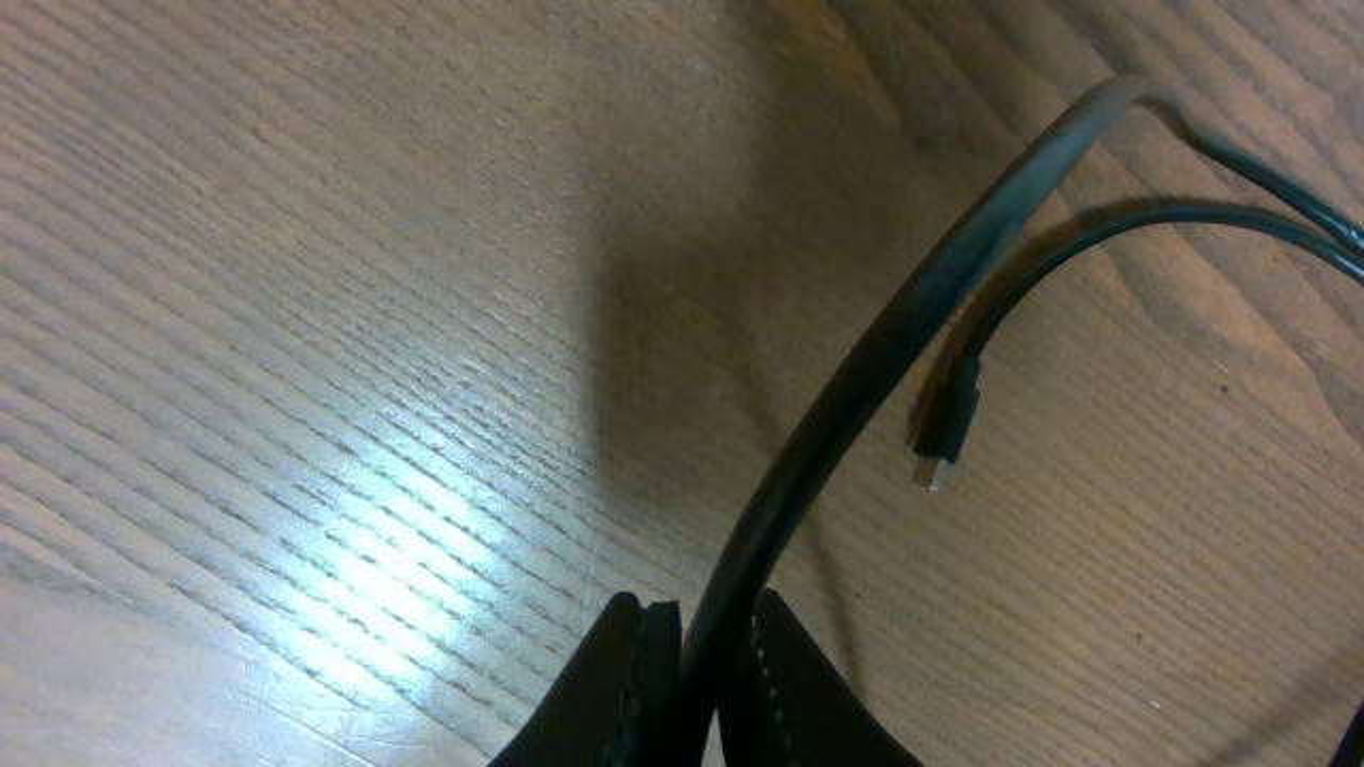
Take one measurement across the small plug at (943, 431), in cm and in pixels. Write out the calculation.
Real size ≈ 3.3 cm
Opposite edges: (925, 485), (968, 358)
Size in the image = √((968 - 925)² + (485 - 358)²) = 134 px
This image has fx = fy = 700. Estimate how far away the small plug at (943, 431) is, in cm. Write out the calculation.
Distance = focal length · real size / size in the image = 700 · 3.3 / 134 = 17.2 cm
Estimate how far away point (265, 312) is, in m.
0.15
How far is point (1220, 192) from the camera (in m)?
0.17
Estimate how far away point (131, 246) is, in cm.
14.2
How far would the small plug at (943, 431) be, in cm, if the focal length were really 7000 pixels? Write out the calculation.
Distance = focal length · real size / size in the image = 7000 · 3.3 / 134 = 172.4 cm
